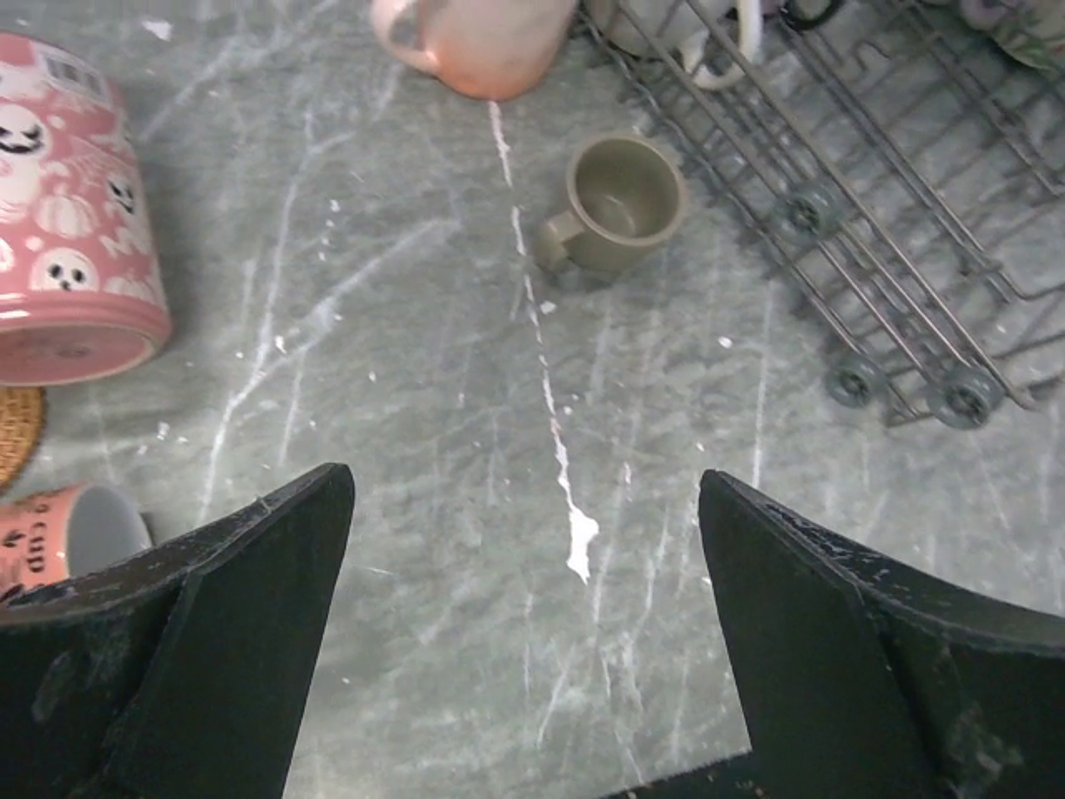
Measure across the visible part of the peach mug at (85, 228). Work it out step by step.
Actual span ≈ 13.1 cm
Opposite edges: (85, 64), (85, 378)
Span in pixels = 378 − 64 = 314 px
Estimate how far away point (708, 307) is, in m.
0.397
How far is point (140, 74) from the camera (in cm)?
34.2
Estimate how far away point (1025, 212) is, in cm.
48.4
